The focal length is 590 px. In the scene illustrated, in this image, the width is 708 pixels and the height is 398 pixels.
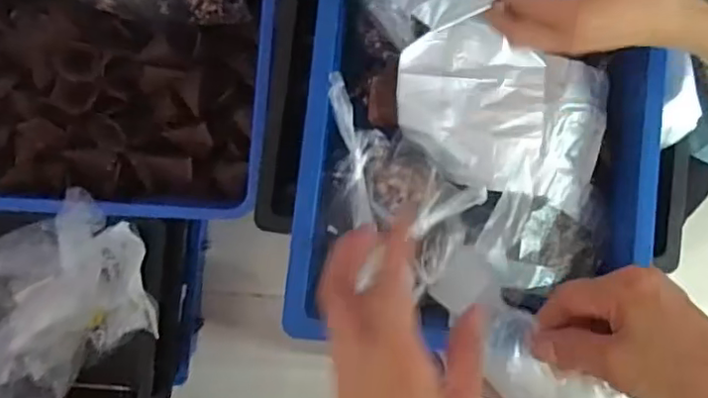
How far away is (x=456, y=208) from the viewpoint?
529mm

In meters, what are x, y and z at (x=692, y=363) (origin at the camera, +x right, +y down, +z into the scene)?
(0.180, 0.087, 0.305)

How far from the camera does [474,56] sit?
53.2cm

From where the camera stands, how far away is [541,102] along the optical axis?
520mm

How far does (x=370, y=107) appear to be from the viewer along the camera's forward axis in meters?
0.563

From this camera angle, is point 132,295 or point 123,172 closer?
point 132,295

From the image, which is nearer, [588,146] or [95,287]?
[588,146]

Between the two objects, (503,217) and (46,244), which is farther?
(46,244)

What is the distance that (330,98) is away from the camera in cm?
51.4

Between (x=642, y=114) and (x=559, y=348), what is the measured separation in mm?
245

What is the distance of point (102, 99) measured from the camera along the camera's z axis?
954 mm

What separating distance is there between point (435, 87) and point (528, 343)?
252 millimetres

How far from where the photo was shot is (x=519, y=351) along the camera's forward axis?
1.286 feet

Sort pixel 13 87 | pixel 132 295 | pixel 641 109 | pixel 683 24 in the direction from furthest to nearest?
pixel 13 87 → pixel 132 295 → pixel 641 109 → pixel 683 24

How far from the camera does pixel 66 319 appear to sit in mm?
932

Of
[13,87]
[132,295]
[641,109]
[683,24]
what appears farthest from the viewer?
[13,87]

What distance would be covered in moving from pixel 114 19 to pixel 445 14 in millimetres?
687

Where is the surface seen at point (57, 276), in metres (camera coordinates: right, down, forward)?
(-0.421, 0.104, 0.953)

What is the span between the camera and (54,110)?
958mm

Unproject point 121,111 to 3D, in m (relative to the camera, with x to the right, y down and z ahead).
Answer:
(-0.350, -0.142, 0.960)

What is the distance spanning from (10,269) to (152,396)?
275 millimetres

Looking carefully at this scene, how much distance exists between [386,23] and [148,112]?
545mm

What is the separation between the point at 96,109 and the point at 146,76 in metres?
0.093
